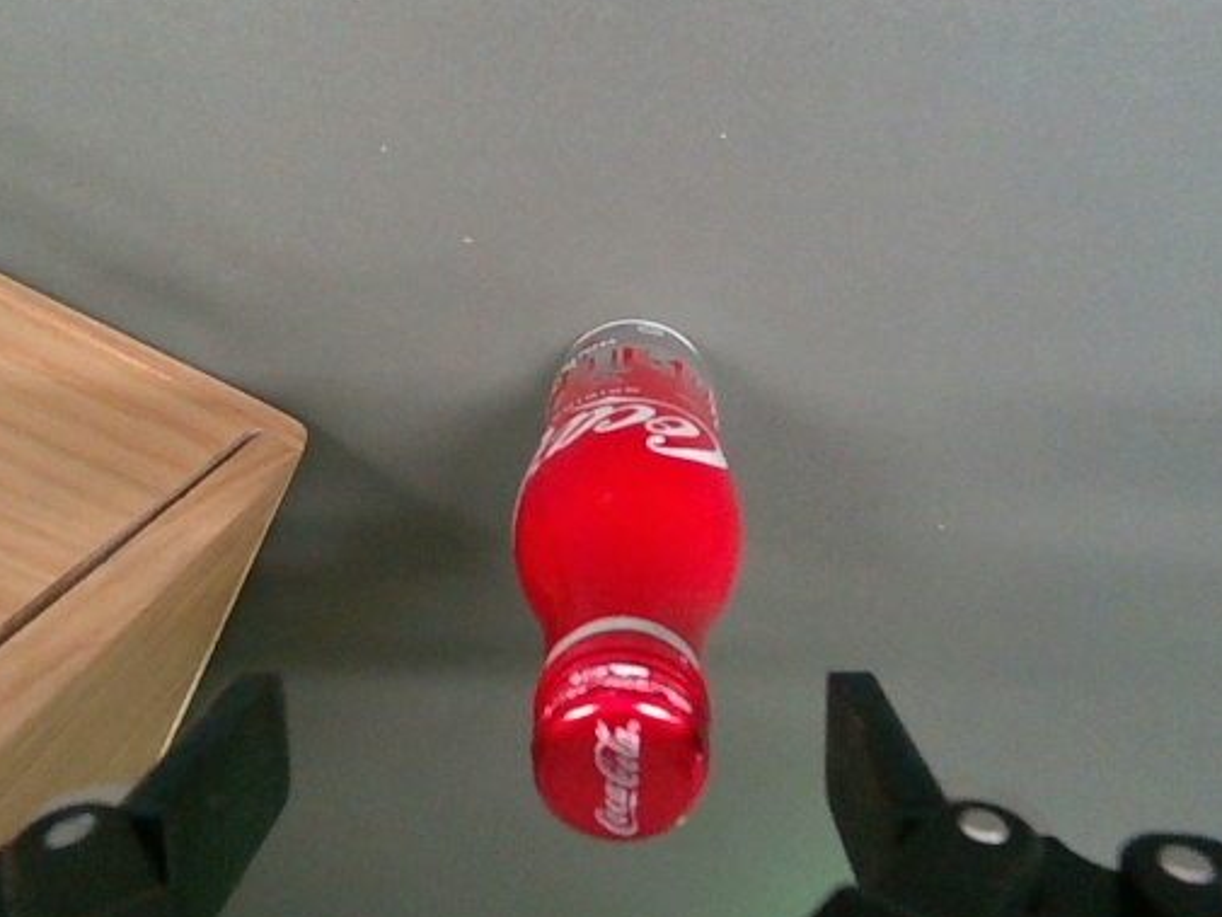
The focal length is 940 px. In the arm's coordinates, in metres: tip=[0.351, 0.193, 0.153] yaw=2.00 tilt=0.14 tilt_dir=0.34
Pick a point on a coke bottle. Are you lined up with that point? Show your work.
Coke bottle: pixel (627, 528)
Spot straight below the gripper: (545, 691)
Error right in the picture: about 0.014 m
Error up in the picture: about 0.014 m
Picture right, in the arm's axes = (cos(yaw), sin(yaw)) = (cos(2.00), sin(2.00)) = (-0.416, 0.909)
Picture up, in the arm's axes = (-sin(yaw), cos(yaw)) = (-0.909, -0.416)
Move = error right * picture right + error up * picture up = 0.014 * (-0.416, 0.909) + 0.014 * (-0.909, -0.416) = (-0.019, 0.007) m
Target = tip + move = (0.351, 0.193) + (-0.019, 0.007) = (0.332, 0.200) m
Length of the move = sqrt((-0.019)^2 + 0.007^2) = 0.02025 m
Lined up (within 0.02 m)? 0.02025 >= 0.02, so no
